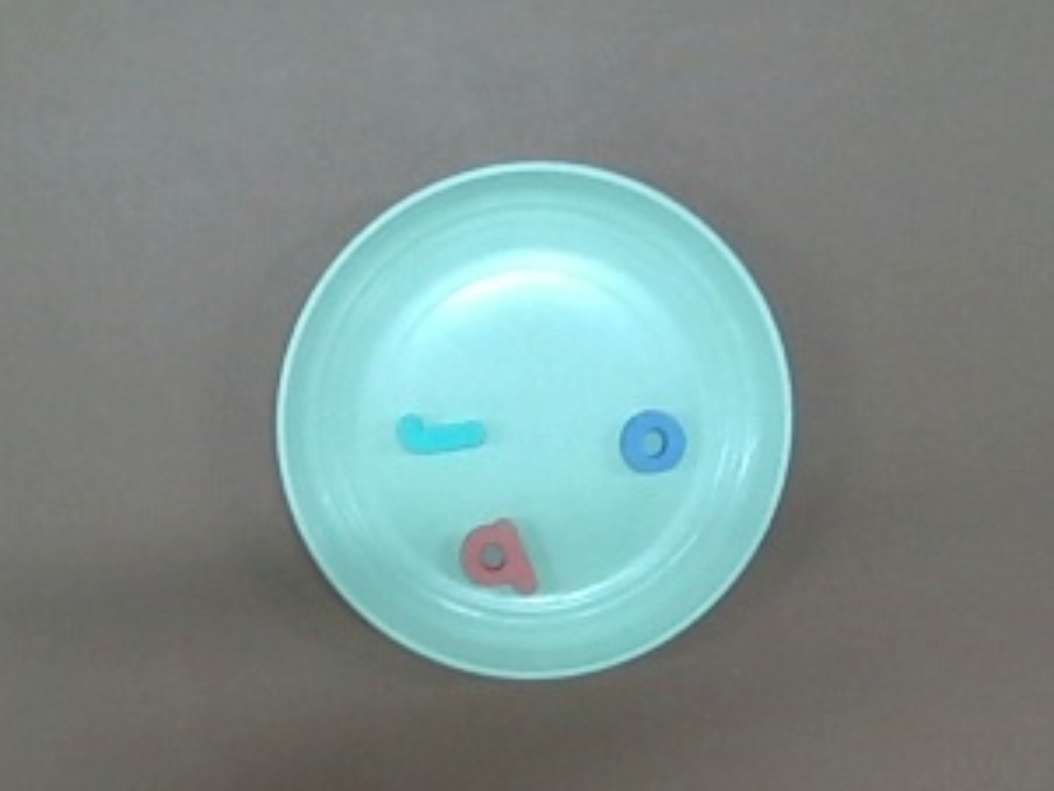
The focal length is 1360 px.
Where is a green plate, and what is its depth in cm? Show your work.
Pixel: (534, 411)
Endpoints: (278, 421), (789, 421)
Apparent size = 789 - 278 = 511 px
Physical size: about 19.7 cm
Depth = focal length * physical size / apparent size = 1360 * 19.7 / 511 = 52.4 cm
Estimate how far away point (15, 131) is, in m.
0.506
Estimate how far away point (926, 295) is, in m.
0.545
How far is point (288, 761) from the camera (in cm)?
56.9
